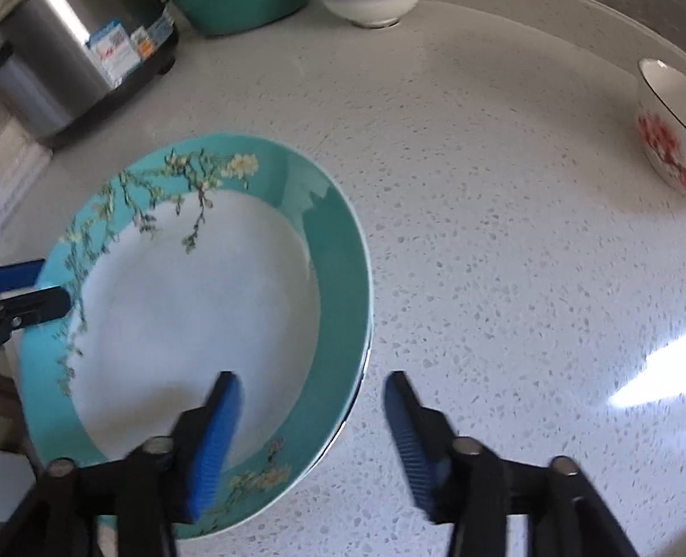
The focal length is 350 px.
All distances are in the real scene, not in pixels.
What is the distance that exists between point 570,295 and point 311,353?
0.435 feet

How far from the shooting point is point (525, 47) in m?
0.24

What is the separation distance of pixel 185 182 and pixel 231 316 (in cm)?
8.4

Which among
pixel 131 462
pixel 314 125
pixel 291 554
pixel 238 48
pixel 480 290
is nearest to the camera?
pixel 131 462

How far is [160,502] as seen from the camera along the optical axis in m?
0.05

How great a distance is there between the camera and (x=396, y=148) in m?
0.21

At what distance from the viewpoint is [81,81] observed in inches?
9.33

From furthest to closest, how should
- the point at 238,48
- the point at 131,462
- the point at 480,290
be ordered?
the point at 238,48, the point at 480,290, the point at 131,462

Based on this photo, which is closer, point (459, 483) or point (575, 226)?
point (459, 483)

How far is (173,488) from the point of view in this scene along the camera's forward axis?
61 mm

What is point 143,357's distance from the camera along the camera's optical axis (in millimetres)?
165

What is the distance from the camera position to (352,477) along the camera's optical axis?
0.447 ft

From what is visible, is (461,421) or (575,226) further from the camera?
(575,226)

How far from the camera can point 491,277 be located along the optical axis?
166mm

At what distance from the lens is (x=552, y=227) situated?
0.17 meters

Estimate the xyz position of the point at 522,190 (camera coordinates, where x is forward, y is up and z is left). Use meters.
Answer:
(0.184, 0.051, -0.105)

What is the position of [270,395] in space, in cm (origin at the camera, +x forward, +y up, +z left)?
(14.5, -5.1, 3.1)

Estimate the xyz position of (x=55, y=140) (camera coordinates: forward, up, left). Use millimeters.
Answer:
(276, 159, 315)

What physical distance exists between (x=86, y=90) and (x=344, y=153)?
11.00 inches

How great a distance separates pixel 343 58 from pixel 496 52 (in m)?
0.14

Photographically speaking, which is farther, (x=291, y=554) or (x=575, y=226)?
(x=575, y=226)

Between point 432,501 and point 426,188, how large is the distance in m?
0.16

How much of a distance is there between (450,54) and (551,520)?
12.29 inches
